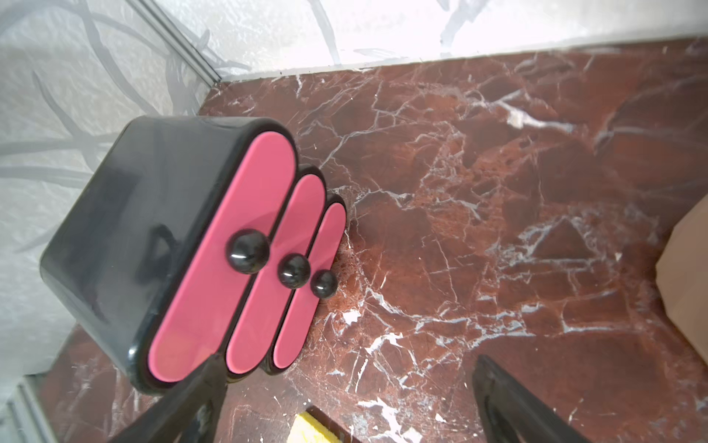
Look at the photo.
Grasp planning: width of the black knob @ (247, 248)? ~1 in
